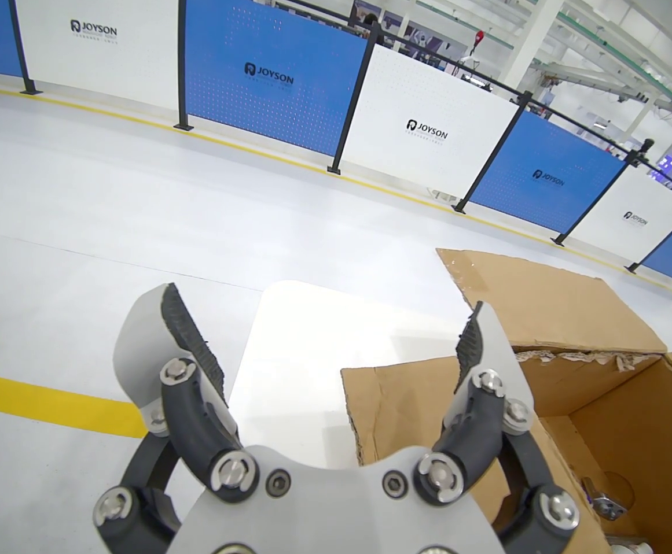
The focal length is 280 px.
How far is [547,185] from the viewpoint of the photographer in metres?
2.926

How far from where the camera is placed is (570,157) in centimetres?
273.0

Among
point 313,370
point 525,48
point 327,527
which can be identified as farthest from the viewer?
point 525,48

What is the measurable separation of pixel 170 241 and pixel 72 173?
856mm

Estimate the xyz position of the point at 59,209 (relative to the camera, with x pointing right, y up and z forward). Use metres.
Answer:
(-1.388, 0.343, 1.315)

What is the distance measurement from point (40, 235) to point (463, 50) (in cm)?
714.4

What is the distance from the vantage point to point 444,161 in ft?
9.244

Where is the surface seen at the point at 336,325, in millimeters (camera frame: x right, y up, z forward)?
(1, -70, 394)

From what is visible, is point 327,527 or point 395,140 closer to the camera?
point 327,527

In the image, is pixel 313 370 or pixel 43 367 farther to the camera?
pixel 43 367

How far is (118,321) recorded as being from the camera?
99.0 cm

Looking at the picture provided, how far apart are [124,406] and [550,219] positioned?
409.3 centimetres

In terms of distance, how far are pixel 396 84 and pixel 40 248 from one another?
8.764ft

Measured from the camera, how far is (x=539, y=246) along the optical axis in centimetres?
325.7

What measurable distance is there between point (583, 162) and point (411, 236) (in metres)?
2.121

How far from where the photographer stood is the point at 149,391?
0.341ft

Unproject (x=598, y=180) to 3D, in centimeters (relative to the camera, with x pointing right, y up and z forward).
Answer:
(282.2, 104.5, 285.8)

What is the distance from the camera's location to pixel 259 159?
8.416 ft

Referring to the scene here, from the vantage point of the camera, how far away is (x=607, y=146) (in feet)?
9.407

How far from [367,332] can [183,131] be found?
2.935 metres

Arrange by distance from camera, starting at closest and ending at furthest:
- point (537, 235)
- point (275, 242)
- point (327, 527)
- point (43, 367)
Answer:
point (327, 527), point (43, 367), point (275, 242), point (537, 235)

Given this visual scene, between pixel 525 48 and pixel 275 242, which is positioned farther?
pixel 525 48

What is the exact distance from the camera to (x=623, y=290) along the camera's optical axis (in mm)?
2943
